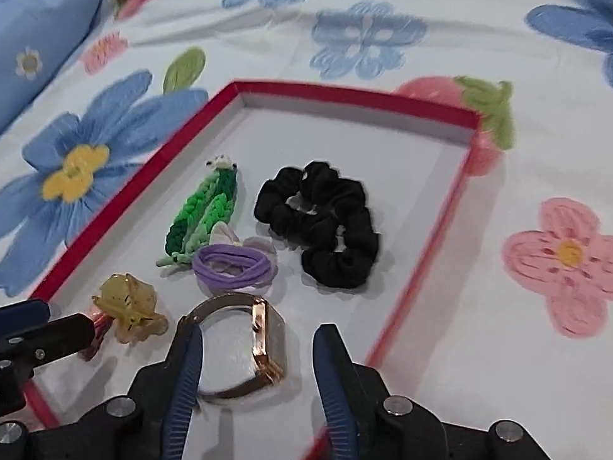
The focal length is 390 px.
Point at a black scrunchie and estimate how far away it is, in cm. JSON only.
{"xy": [336, 197], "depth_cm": 21.0}
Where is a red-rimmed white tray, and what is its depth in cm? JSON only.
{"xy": [249, 450], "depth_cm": 15.8}
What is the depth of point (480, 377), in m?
0.14
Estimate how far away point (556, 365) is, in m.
0.13
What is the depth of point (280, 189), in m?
0.23
